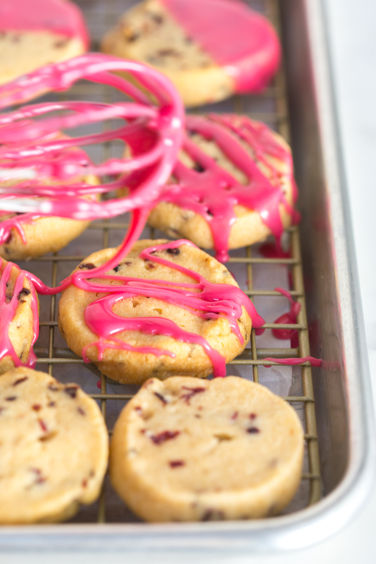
From the viewpoint of this photo, the shortbread cookie seen at (156, 314) is 28.0 cm away.
From the viewpoint of this photo, the round cookie seen at (206, 451) is 24.6 cm away.
The range from the camera to point (356, 345) is 26.8 cm.
From the camera's viewpoint, the farther of point (42, 263) and point (91, 452) is point (42, 263).
Point (304, 269) lies at roughly 32.3 cm from the camera.
The segment joining the round cookie seen at (206, 451) and point (42, 263) has a length of 10.6 cm.
In the real scene, point (356, 345) and the shortbread cookie seen at (156, 314) are separated by 6.1 cm, point to point.
